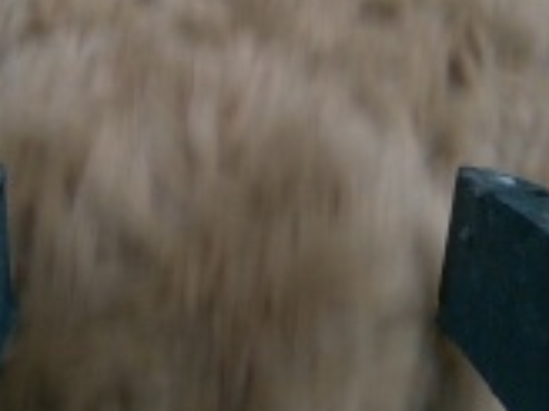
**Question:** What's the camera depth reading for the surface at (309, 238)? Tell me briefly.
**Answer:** The depth of the surface at (309, 238) is 10.1 cm.

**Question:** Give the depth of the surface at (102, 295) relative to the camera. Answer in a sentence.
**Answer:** The surface at (102, 295) has a depth from the camera of 9.6 cm.

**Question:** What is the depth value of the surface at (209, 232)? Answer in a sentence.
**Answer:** The camera sees the surface at (209, 232) at a depth of 10.0 cm.

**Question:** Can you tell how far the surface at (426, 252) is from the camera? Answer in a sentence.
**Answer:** The image puts the surface at (426, 252) at a depth of 11.0 cm.

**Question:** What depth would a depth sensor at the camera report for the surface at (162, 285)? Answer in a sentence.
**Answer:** The image puts the surface at (162, 285) at a depth of 9.7 cm.

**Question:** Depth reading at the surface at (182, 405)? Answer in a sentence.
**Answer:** In this image, the depth of the surface at (182, 405) is roughly 9.3 cm.

